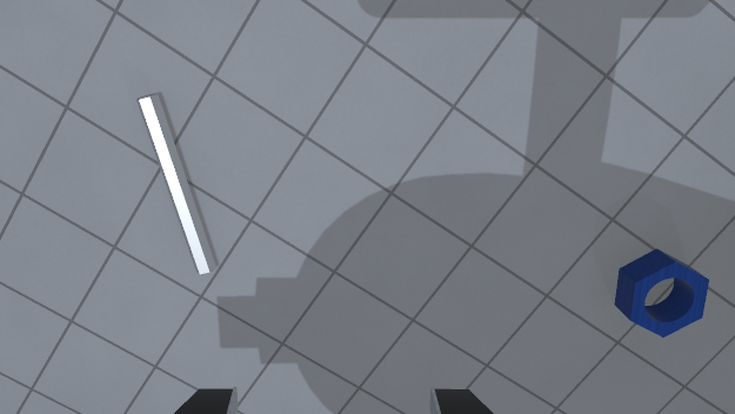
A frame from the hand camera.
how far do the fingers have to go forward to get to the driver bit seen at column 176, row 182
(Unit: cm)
approx. 4.0cm
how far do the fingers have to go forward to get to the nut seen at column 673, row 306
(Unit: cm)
approx. 4.2cm
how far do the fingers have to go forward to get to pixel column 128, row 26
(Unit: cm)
approx. 4.5cm
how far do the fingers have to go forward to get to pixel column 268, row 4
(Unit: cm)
approx. 4.6cm
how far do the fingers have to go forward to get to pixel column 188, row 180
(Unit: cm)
approx. 4.5cm
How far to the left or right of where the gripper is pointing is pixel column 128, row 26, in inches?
left 1.9in
